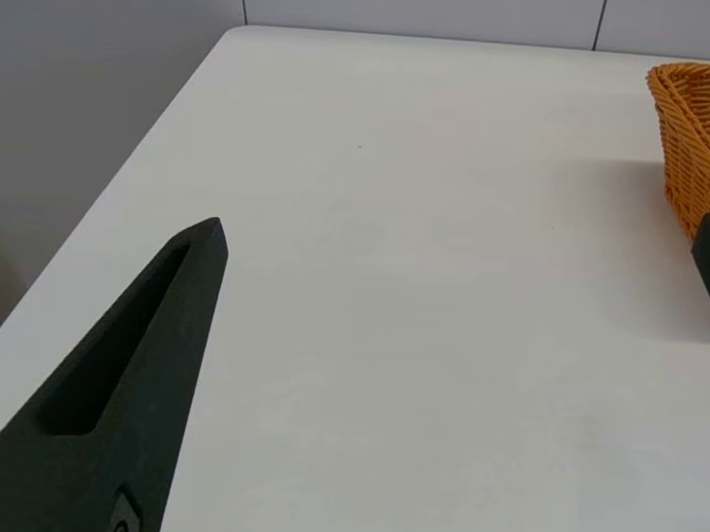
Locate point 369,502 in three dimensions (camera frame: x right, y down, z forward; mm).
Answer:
(7, 110, 293)

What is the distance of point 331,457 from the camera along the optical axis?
12.24 inches

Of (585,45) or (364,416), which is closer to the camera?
(364,416)

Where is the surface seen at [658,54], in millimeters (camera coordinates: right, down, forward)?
(352, -246, 689)

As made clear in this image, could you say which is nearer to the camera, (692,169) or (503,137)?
(692,169)

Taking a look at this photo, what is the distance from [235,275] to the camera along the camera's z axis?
0.41 m

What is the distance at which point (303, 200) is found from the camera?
46.8 centimetres

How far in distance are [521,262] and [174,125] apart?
0.31 meters

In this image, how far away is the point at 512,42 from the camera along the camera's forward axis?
69.5 cm

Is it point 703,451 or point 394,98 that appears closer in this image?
point 703,451

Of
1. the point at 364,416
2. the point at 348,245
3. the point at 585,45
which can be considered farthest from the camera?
the point at 585,45

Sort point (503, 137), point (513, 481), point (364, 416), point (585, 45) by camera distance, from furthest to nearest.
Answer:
point (585, 45)
point (503, 137)
point (364, 416)
point (513, 481)

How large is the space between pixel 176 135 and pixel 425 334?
0.29 metres

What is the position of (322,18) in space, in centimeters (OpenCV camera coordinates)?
(-3.5, -27.6, 70.4)

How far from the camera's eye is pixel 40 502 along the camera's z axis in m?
0.07

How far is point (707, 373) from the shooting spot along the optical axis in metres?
0.35

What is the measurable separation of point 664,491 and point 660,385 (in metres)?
0.07

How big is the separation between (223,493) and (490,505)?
125 mm

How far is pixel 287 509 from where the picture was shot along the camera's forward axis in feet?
0.96

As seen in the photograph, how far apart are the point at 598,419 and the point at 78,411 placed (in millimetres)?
299

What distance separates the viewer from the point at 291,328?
375 mm

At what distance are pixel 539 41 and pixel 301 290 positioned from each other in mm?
468

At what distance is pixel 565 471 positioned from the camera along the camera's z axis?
303mm
